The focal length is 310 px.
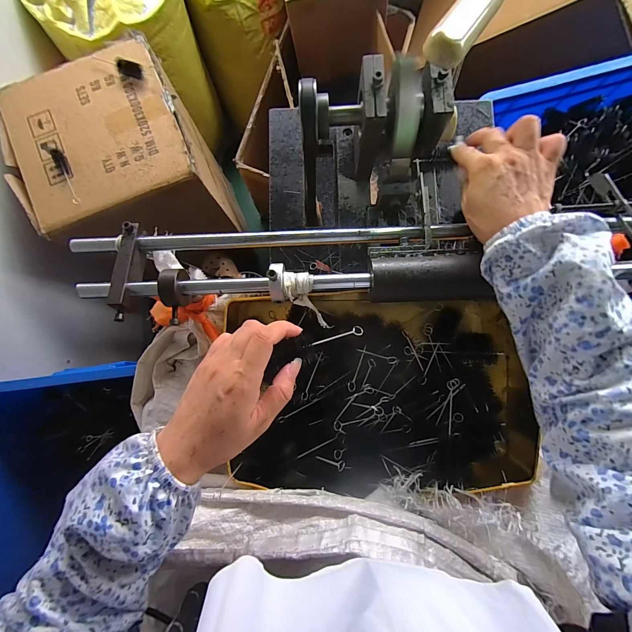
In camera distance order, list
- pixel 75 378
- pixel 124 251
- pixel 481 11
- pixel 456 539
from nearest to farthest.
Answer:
pixel 481 11 → pixel 456 539 → pixel 124 251 → pixel 75 378

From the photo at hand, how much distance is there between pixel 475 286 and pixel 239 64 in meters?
0.93

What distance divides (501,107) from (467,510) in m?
0.64

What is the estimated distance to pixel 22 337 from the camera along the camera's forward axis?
614 millimetres

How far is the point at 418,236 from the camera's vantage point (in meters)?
0.31

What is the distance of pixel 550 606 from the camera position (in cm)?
27.0

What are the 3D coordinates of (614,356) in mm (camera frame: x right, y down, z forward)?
(207, 28, 216)

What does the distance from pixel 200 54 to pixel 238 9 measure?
5.55 inches

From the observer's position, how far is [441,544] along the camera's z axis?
10.84 inches

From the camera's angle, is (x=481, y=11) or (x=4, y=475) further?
(x=4, y=475)

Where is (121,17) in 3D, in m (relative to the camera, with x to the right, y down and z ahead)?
(-0.381, -0.586, 0.612)

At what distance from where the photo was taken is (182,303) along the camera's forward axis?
12.41 inches

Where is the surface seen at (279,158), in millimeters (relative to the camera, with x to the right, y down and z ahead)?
(-52, -223, 440)

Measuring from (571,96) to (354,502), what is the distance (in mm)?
753

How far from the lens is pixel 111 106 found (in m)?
0.56

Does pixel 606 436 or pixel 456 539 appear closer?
pixel 606 436

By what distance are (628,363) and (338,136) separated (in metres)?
0.39

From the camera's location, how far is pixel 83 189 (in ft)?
1.79

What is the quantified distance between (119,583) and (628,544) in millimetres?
325

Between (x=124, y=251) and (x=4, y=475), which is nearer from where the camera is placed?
(x=124, y=251)

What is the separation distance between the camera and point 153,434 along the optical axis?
0.771 feet

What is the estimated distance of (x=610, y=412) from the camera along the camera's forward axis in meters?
0.21

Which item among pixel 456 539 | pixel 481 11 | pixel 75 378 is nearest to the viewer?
pixel 481 11
